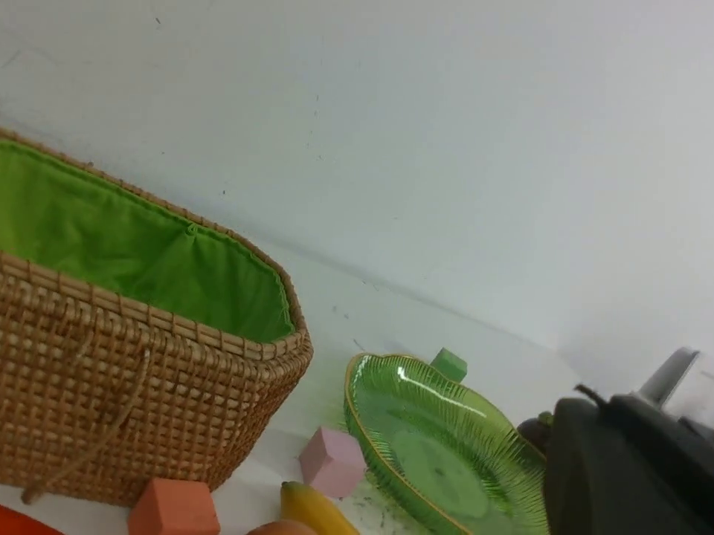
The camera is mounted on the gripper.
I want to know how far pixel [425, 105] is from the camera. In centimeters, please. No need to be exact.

Somewhere near 83 cm.

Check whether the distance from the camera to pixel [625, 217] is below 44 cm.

No

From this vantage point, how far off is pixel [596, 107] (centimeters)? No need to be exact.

It's roughly 90 cm from the lens.

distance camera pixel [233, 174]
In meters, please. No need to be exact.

I'd say 0.81 m.

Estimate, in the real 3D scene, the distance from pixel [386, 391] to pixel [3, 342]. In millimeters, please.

Estimated: 417 mm.

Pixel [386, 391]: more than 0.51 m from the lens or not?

Yes

